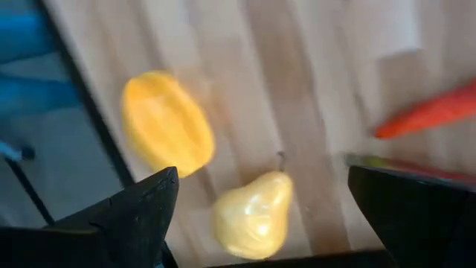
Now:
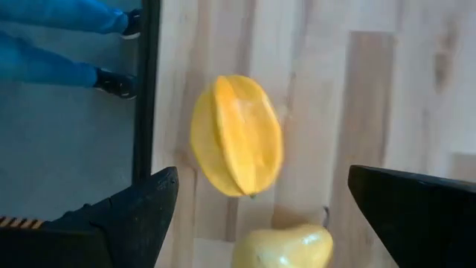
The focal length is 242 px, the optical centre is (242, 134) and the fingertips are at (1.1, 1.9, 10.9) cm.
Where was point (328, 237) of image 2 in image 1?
[284, 178]
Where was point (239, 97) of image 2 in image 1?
[149, 95]
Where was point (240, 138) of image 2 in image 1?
[163, 132]
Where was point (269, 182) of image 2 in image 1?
[209, 155]
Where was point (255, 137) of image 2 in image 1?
[178, 125]
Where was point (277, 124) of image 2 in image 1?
[194, 106]
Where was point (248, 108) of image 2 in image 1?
[160, 102]
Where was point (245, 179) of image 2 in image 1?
[183, 163]
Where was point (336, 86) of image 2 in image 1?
[243, 41]
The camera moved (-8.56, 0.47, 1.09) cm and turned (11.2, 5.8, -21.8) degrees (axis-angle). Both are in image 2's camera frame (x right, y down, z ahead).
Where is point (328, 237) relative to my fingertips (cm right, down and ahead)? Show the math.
Match in image 1: (284, 178)
Lens distortion: small
Without the rotation = (284, 178) rotated by (-11.2, -5.8, 21.8) degrees = (232, 236)
Shift in x = 232 − 328 = -96 px
Pixels from centre = 232 − 242 = -10 px
Depth = (focal length × move right − pixels from centre × move ahead) ÷ shift = (242 × (-8.56) − (-10) × 1.09) ÷ (-96) = (-2071.52 − (-10.9)) ÷ (-96) = -2060.62 ÷ (-96) = 21.5 cm
Right of the camera = (x − centre x) × depth ÷ focal length = (328 − 242) × 21.5 ÷ 242 = 7.6 cm
Down from the camera = (y − centre y) × depth ÷ focal length = (237 − 134) × 21.5 ÷ 242 = 9.2 cm
From the fingertips = (right, down, depth) − fingertips = (7.6, 9.2, 21.5) − (1.1, 1.9, 10.9) = (6.5, 7.3, 10.6) cm
If I closed now, would that point be between the fingertips? no
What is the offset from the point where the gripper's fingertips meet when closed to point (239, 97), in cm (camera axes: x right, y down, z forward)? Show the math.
Match in image 1: (149, 95)
Lens distortion: small
Without the rotation = (149, 95) rotated by (-11.2, -5.8, 21.8) degrees = (136, 104)
Shift in x = 136 − 239 = -103 px
Pixels from centre = 136 − 242 = -106 px
Depth = (focal length × move right − pixels from centre × move ahead) ÷ shift = (242 × (-8.56) − (-106) × 1.09) ÷ (-103) = (-2071.52 − (-115.54)) ÷ (-103) = -1955.98 ÷ (-103) = 19.0 cm
Right of the camera = (x − centre x) × depth ÷ focal length = (239 − 242) × 19.0 ÷ 242 = -0.2 cm
Down from the camera = (y − centre y) × depth ÷ focal length = (97 − 134) × 19.0 ÷ 242 = -2.9 cm
From the fingertips = (right, down, depth) − fingertips = (-0.2, -2.9, 19.0) − (1.1, 1.9, 10.9) = (-1.3, -4.8, 8.1) cm
If I closed now, would that point be between the fingertips? no
